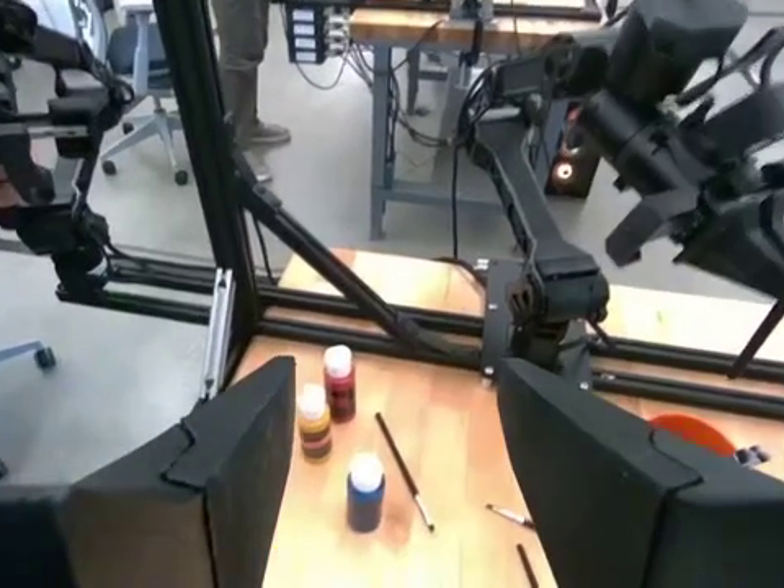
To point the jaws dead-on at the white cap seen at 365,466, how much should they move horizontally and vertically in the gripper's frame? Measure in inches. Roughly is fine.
left 0 in / down 10 in
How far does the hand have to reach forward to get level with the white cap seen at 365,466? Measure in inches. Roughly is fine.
11 in
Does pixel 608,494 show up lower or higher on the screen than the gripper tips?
lower
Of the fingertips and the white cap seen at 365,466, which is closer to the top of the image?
the fingertips
